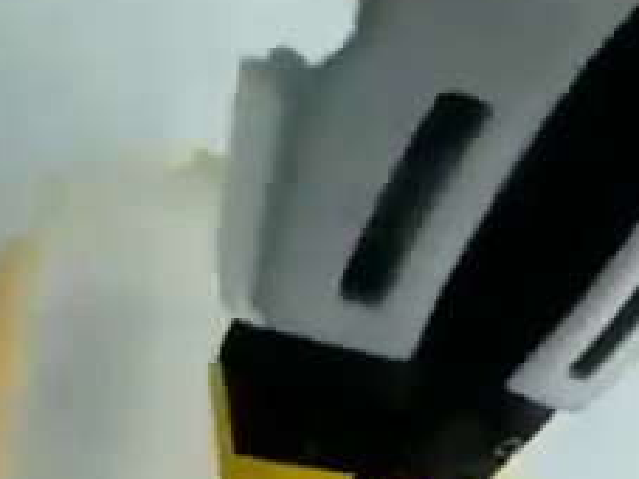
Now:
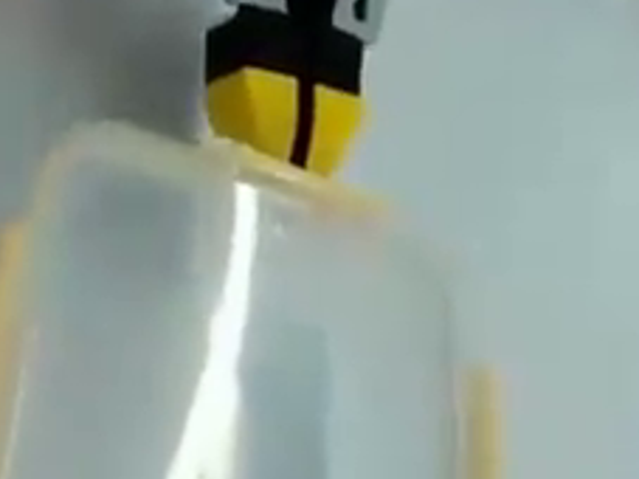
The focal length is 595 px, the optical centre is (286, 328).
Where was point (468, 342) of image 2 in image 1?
hidden
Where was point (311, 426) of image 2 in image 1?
hidden
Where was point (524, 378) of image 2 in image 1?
hidden
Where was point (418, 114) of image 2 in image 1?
hidden
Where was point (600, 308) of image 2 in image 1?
hidden
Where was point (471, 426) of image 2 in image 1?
hidden
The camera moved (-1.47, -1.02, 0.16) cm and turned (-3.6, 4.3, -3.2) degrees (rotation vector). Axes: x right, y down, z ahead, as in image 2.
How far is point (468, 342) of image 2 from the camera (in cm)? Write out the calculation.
Match in image 1: hidden, so can't triangulate
Depth ≈ 30.3 cm
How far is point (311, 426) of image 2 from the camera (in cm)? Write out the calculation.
Match in image 1: hidden, so can't triangulate
Depth ≈ 23.7 cm
